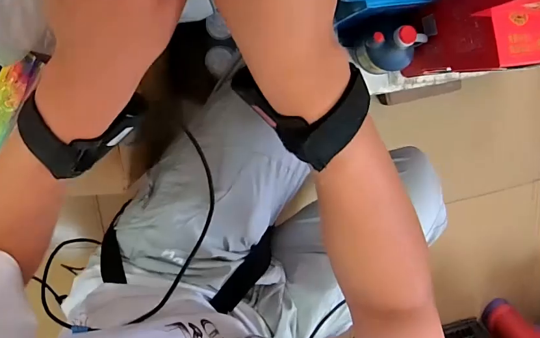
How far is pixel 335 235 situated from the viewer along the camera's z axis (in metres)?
0.285

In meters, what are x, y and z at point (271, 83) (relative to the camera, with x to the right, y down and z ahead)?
(0.002, -0.047, 0.222)

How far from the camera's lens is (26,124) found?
227 millimetres

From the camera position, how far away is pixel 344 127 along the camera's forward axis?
235 millimetres

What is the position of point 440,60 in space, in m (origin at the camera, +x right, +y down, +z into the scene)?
(0.276, -0.156, 0.570)

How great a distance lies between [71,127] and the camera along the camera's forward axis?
0.225 metres

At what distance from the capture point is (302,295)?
52.0cm

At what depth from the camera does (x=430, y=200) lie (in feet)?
1.820

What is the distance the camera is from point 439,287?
3.074ft

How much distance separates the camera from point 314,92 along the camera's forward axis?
22.2 centimetres

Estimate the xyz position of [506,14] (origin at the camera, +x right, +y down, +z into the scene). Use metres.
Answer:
(0.296, -0.165, 0.391)

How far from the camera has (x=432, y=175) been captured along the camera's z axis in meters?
0.559

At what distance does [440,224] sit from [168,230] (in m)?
0.410
